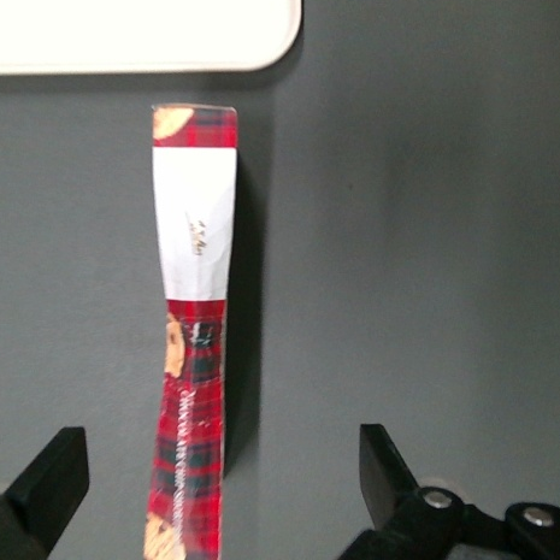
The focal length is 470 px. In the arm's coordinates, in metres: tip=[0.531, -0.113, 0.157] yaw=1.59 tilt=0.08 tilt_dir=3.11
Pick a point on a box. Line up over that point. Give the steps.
Box: pixel (190, 440)
Going straight down, the gripper lands at: (233, 336)
Error right in the image ~ -0.018 m
Error up in the image ~ -0.033 m
Image right, in the arm's axes = (cos(yaw), sin(yaw)) = (cos(1.59), sin(1.59)) = (-0.019, 1.000)
Image up, in the arm's axes = (-sin(yaw), cos(yaw)) = (-1.000, -0.019)
Move = error right * image right + error up * image up = -0.018 * (-0.019, 1.000) + (-0.033) * (-1.000, -0.019) = (0.033, -0.017) m
New position = tip + move = (0.531, -0.113) + (0.033, -0.017) = (0.564, -0.130) m
Length of the move = sqrt(0.033**2 + (-0.017)**2) = 0.037 m
Lined up before the move (within 0.02 m)? 0.037 >= 0.02, so no
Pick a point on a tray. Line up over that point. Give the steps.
Tray: pixel (82, 36)
Going straight down, the gripper lands at: (233, 336)
Error right in the image ~ -0.090 m
Error up in the image ~ 0.190 m
Image right, in the arm's axes = (cos(yaw), sin(yaw)) = (cos(1.59), sin(1.59)) = (-0.019, 1.000)
Image up, in the arm's axes = (-sin(yaw), cos(yaw)) = (-1.000, -0.019)
Move = error right * image right + error up * image up = -0.090 * (-0.019, 1.000) + 0.190 * (-1.000, -0.019) = (-0.188, -0.094) m
New position = tip + move = (0.531, -0.113) + (-0.188, -0.094) = (0.343, -0.207) m
Length of the move = sqrt((-0.188)**2 + (-0.094)**2) = 0.210 m
Lined up before the move (within 0.02 m)? 0.210 >= 0.02, so no
